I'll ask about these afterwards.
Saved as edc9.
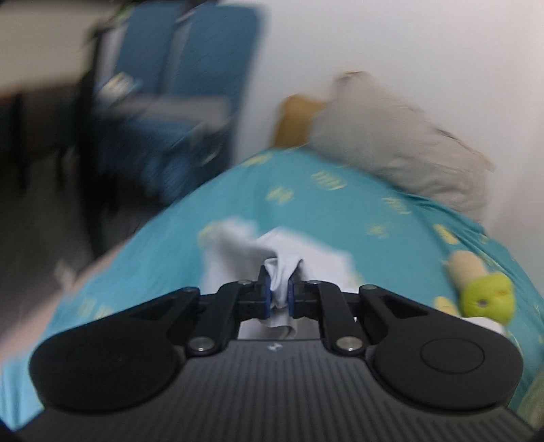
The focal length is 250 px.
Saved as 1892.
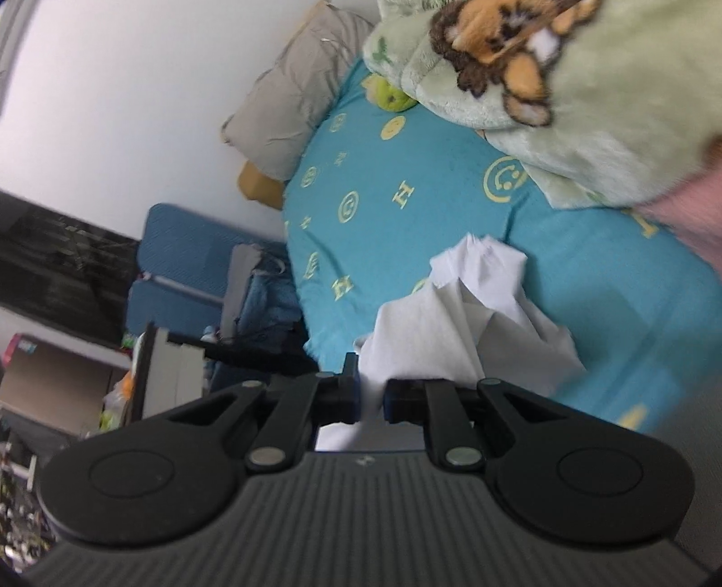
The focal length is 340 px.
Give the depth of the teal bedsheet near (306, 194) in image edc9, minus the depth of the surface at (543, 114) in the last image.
321 millimeters
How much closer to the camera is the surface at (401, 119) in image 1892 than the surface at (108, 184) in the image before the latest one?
148 millimeters
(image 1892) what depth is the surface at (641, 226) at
227 millimeters
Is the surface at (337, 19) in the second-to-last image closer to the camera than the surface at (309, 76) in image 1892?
yes
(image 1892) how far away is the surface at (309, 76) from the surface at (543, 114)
993 millimeters
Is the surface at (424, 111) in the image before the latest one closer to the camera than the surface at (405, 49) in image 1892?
no
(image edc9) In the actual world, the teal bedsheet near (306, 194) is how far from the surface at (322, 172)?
180 millimeters
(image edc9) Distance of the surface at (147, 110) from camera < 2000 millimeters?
yes
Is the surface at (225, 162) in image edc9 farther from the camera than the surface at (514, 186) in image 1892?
yes
